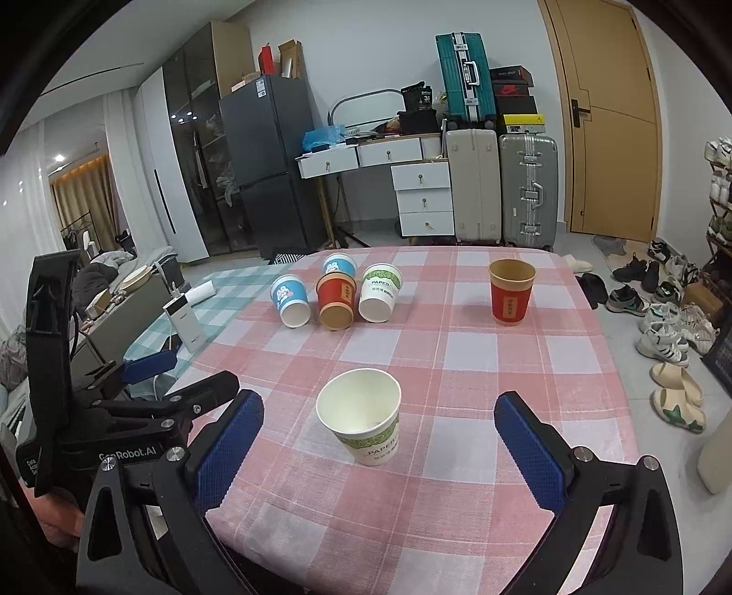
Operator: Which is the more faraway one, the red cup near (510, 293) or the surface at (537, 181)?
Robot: The surface at (537, 181).
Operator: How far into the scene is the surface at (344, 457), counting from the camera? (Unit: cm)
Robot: Roughly 27.5 cm.
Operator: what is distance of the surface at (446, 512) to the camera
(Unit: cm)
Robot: Roughly 20.7 cm.
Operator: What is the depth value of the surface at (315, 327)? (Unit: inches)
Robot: Roughly 19.1 in.
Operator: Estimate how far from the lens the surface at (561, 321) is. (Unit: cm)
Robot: Roughly 38.5 cm.
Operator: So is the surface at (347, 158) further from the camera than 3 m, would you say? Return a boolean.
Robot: False
